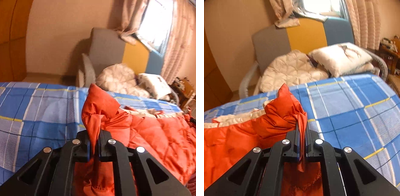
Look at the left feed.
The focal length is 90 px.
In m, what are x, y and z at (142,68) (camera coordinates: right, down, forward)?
(0.579, -0.374, 1.062)

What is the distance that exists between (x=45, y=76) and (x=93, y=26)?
39.64 inches

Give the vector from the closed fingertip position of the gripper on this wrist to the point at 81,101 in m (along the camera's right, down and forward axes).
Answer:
(-0.048, -0.025, 0.202)

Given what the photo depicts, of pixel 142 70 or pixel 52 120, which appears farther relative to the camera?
pixel 142 70

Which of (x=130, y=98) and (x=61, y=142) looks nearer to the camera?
(x=61, y=142)

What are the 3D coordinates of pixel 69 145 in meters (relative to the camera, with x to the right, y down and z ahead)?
(-0.023, 0.040, 0.070)

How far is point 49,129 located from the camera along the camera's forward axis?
8.40 inches

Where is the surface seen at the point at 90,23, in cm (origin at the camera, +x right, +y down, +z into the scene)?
(-6.8, -94.2, 90.4)

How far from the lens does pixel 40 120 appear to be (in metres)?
0.22

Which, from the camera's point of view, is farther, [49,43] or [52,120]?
[49,43]

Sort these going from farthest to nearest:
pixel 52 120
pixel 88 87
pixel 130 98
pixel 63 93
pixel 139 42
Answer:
1. pixel 139 42
2. pixel 88 87
3. pixel 130 98
4. pixel 63 93
5. pixel 52 120

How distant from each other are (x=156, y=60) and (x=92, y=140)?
1428 mm

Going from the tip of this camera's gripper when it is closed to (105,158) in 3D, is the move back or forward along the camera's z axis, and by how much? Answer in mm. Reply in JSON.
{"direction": "back", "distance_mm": 65}

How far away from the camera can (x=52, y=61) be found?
113.4 centimetres

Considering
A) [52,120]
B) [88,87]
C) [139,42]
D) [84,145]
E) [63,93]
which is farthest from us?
[139,42]

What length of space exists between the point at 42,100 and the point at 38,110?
0.151 feet

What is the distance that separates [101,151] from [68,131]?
0.604 ft

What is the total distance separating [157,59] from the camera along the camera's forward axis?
1.08 m

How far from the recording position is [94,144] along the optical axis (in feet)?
0.27

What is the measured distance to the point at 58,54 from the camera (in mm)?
1092

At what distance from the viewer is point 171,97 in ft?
3.38

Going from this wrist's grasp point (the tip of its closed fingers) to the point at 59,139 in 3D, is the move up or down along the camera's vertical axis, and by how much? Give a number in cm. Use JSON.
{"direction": "down", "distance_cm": 6.6}

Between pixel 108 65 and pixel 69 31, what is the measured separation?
2.228 feet

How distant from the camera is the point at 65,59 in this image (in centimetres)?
115.2

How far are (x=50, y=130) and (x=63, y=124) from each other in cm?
4.1

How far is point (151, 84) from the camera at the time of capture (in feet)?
2.58

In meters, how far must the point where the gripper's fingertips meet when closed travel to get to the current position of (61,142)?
0.13
